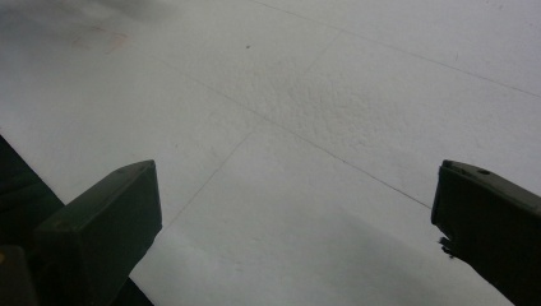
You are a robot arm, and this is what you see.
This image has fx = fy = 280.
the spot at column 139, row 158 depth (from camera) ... 0.169 m
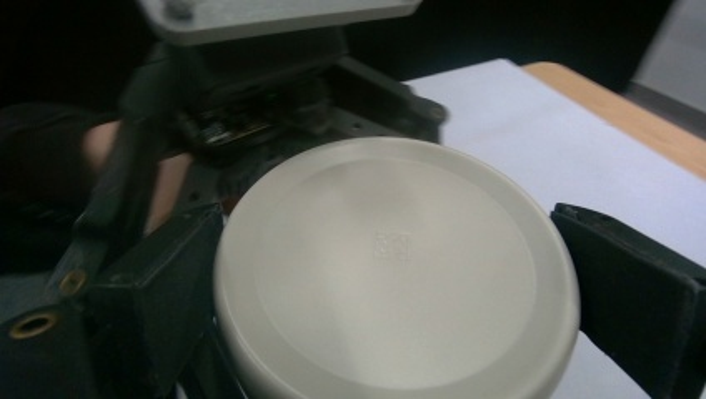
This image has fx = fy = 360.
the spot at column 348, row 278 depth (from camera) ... 0.075 m
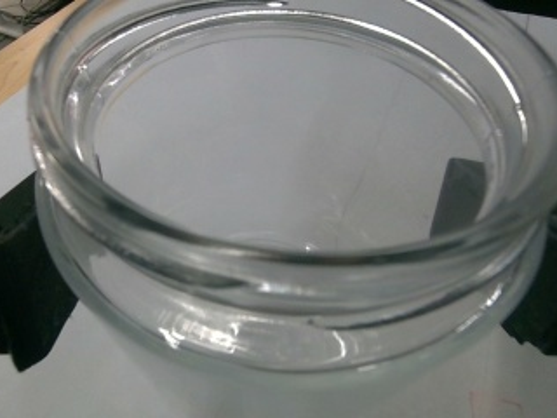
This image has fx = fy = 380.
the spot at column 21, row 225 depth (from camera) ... 0.069 m
